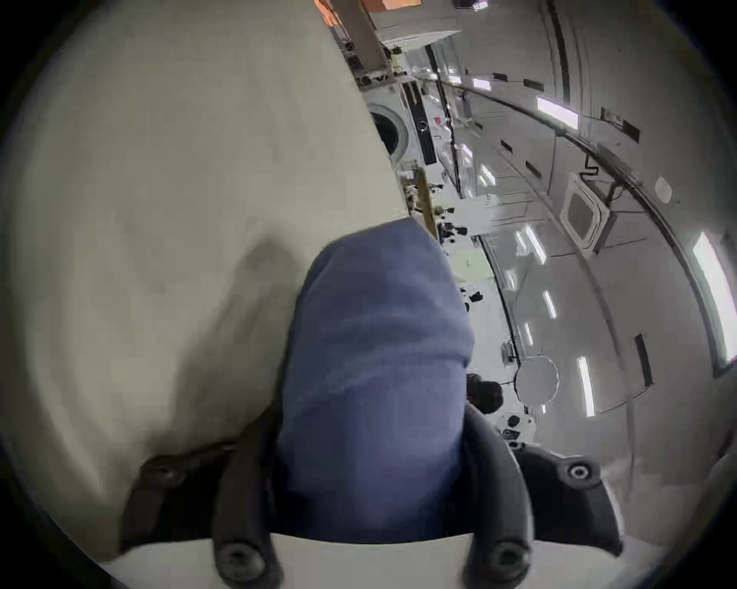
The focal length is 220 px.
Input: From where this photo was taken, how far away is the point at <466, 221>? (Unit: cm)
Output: 632.6 cm or so.
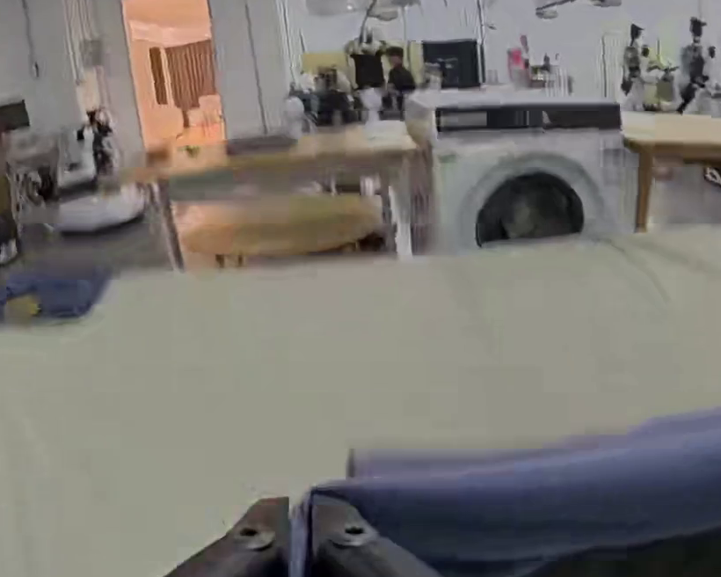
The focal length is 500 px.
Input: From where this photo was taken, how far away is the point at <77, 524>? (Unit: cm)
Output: 38.0 cm or so.
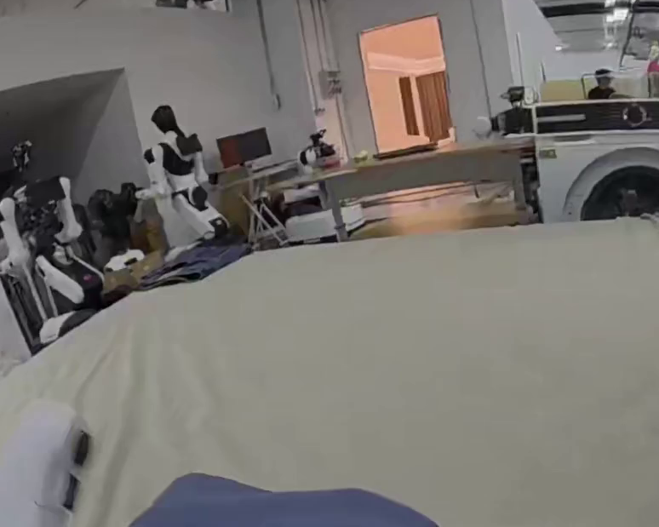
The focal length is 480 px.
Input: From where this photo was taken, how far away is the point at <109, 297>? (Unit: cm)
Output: 314.4 cm or so.
